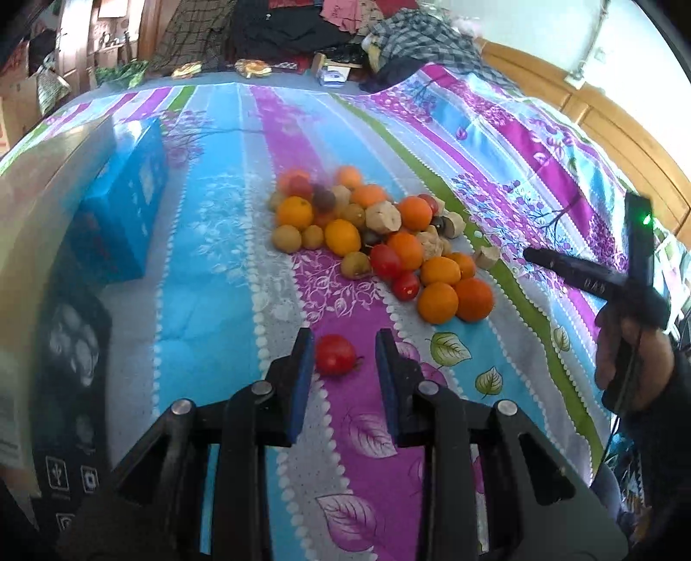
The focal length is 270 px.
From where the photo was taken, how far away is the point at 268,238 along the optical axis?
24.6 centimetres

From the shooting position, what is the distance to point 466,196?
440 millimetres

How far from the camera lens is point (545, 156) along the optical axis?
47.9 cm

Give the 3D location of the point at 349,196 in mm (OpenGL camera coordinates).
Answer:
(9, 89, -295)

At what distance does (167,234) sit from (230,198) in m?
0.085

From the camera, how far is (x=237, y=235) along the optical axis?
0.780 feet

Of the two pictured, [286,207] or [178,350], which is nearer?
[178,350]

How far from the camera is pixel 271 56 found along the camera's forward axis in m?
1.015

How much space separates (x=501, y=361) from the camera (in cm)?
21.9

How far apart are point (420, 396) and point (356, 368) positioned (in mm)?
122

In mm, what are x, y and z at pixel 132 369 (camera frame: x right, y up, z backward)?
(-140, -63, -130)

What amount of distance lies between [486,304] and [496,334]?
0.140 feet

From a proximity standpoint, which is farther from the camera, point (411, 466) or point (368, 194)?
point (368, 194)

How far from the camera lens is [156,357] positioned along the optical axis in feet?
0.469

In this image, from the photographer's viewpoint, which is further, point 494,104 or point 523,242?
point 494,104

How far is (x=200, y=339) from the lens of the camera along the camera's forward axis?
16.4cm

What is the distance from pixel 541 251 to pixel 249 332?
0.276m

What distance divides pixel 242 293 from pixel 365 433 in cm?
13.9

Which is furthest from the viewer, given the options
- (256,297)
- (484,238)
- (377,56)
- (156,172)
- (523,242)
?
(377,56)

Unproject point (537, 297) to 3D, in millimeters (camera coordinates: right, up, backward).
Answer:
(275, -32, -299)

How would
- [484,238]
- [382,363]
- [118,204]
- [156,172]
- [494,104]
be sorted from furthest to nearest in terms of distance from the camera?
[494,104]
[484,238]
[156,172]
[118,204]
[382,363]

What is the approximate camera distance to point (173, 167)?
0.282 m

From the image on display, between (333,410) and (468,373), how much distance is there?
127 millimetres
